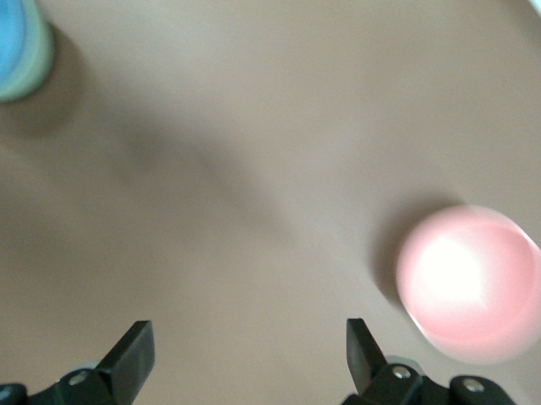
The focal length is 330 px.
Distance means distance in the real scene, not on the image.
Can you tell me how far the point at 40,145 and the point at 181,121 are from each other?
15.8 cm

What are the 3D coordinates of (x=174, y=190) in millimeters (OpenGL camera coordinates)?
(-107, 15, -358)

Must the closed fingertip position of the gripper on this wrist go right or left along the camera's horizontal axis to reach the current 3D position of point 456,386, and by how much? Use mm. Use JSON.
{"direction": "right", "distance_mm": 65}

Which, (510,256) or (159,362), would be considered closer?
(510,256)

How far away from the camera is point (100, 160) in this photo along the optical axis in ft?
1.17

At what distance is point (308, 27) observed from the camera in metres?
0.35

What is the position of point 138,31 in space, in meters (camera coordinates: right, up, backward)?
(-0.145, 0.186, -0.350)

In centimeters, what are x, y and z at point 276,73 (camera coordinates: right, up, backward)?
(0.5, 14.0, -35.0)

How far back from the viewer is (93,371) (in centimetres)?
10.8

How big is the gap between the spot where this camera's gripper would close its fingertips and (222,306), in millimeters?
213

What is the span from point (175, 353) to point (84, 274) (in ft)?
0.45

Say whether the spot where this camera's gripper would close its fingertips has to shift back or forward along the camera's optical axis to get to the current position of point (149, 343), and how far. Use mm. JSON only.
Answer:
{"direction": "back", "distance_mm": 18}

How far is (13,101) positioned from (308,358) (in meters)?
0.43

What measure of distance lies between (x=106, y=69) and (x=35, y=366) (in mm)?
344

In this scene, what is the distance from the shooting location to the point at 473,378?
0.10 meters

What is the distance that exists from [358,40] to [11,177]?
1.339 feet

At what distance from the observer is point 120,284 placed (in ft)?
1.19

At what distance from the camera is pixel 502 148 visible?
13.80 inches

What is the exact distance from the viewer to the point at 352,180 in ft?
1.16

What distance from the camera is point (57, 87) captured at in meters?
0.35

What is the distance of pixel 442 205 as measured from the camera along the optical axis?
352mm

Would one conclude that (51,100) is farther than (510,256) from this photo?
Yes

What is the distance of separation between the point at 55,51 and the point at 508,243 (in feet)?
1.69

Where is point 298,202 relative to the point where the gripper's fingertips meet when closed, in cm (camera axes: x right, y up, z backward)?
(3.9, 6.1, -19.3)
